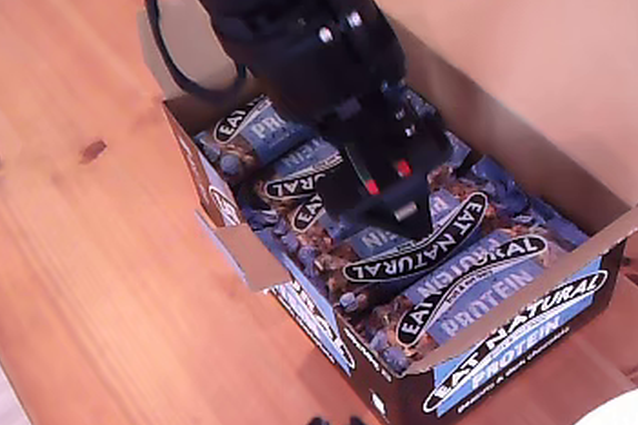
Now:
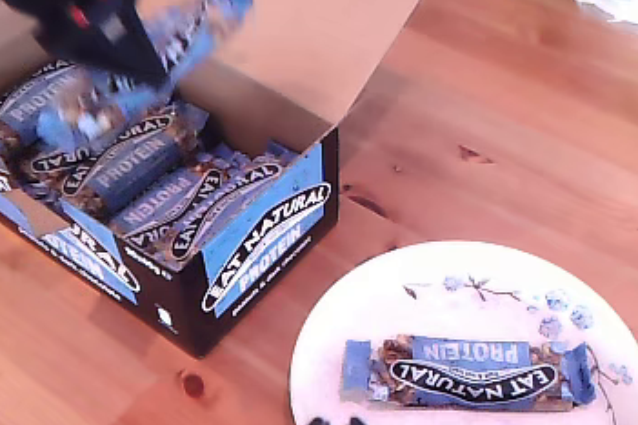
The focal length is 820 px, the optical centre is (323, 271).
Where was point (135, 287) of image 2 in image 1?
[350, 363]
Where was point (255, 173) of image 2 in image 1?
[514, 246]
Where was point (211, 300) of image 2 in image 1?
[435, 400]
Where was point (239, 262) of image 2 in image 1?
[475, 361]
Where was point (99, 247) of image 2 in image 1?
[317, 312]
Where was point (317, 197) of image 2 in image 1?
[588, 286]
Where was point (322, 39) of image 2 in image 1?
[633, 89]
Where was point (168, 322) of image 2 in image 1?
[381, 409]
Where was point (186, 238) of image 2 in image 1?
[417, 320]
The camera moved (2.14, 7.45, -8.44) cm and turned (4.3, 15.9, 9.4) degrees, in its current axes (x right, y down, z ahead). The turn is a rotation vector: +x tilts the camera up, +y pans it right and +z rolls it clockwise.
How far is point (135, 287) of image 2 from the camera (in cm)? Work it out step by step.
Match in image 1: (350, 363)
Lens distortion: small
Corrected for the turn = (350, 363) rotated by (-4.3, -15.9, -9.4) degrees = (139, 443)
Shift in y = 443 − 287 = 156 px
Pixels from centre = 443 − 271 = 172 px
Depth = (focal length × move down − pixels from centre × move ahead) ÷ shift = (820 × 7.45 − 172 × (-8.44)) ÷ 156 = (6109 − (-1451.68)) ÷ 156 = 7560.68 ÷ 156 = 48.5 cm
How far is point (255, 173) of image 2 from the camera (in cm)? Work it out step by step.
Match in image 1: (514, 246)
Lens distortion: small
Corrected for the turn = (514, 246) rotated by (-4.3, -15.9, -9.4) degrees = (282, 296)
Shift in y = 296 − 173 = 123 px
Pixels from centre = 296 − 271 = 25 px
Depth = (focal length × move down − pixels from centre × move ahead) ÷ shift = (820 × 7.45 − 25 × (-8.44)) ÷ 123 = (6109 − (-211)) ÷ 123 = 6320 ÷ 123 = 51.4 cm
